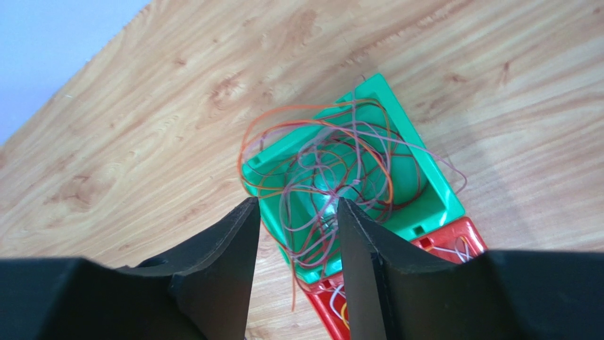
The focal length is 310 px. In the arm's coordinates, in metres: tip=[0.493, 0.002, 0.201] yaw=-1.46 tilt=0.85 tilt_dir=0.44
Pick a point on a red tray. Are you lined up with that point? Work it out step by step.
Red tray: pixel (458, 234)
Spot straight below the gripper: (358, 170)
Offset right in the image ≈ 0.084 m
Offset up in the image ≈ -0.037 m
Image right, in the arm's axes = (cos(yaw), sin(yaw)) = (cos(-1.46), sin(-1.46)) = (0.111, -0.994)
Image up, in the arm's axes = (-sin(yaw), cos(yaw)) = (0.994, 0.111)
Move = offset right × image right + offset up × image up = 0.084 × (0.111, -0.994) + (-0.037) × (0.994, 0.111) = (-0.027, -0.088) m
New position = tip + move = (0.493, 0.002) + (-0.027, -0.088) = (0.466, -0.086) m
Distance to move = √((-0.027)² + (-0.088)²) = 0.092 m
Lined up (within 0.02 m)? 0.092 ≥ 0.02, so no
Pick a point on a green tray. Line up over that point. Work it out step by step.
Green tray: pixel (437, 208)
Spot straight below the gripper: (358, 170)
Offset right in the image ≈ 0.071 m
Offset up in the image ≈ -0.022 m
Image right, in the arm's axes = (cos(yaw), sin(yaw)) = (cos(-1.46), sin(-1.46)) = (0.111, -0.994)
Image up, in the arm's axes = (-sin(yaw), cos(yaw)) = (0.994, 0.111)
Move = offset right × image right + offset up × image up = 0.071 × (0.111, -0.994) + (-0.022) × (0.994, 0.111) = (-0.014, -0.073) m
New position = tip + move = (0.493, 0.002) + (-0.014, -0.073) = (0.479, -0.071) m
Distance to move = √((-0.014)² + (-0.073)²) = 0.074 m
Already lined up (within 0.02 m)? 0.074 ≥ 0.02, so no
